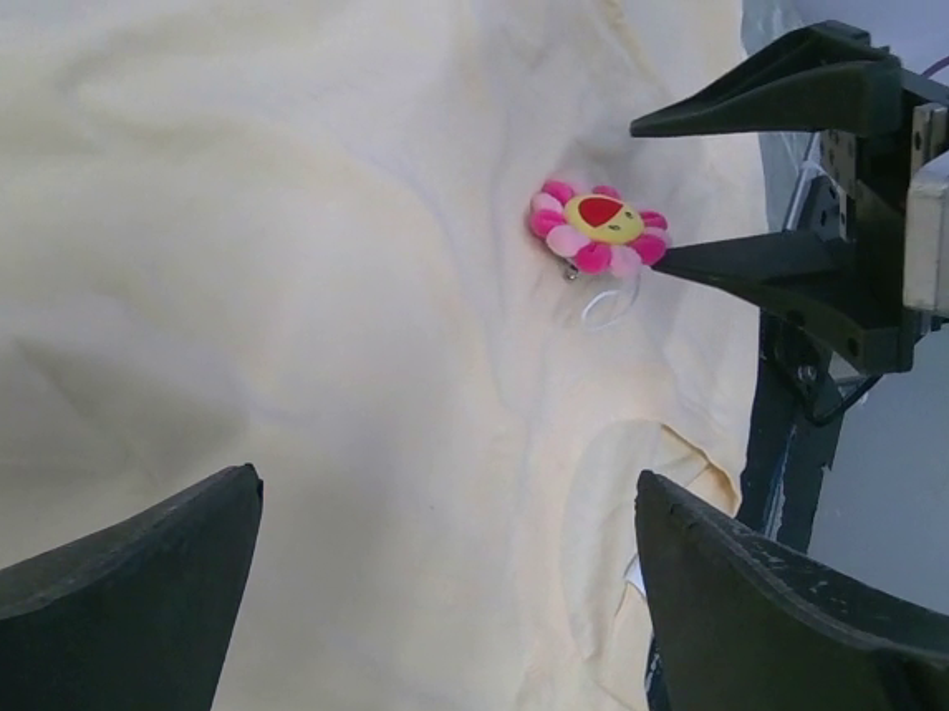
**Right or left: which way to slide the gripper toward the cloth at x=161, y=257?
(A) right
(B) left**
B

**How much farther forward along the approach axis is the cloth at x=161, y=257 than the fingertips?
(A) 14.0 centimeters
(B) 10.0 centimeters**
B

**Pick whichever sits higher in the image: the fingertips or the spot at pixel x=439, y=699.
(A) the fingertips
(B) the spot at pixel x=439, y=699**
A

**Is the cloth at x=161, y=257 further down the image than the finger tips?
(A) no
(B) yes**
A

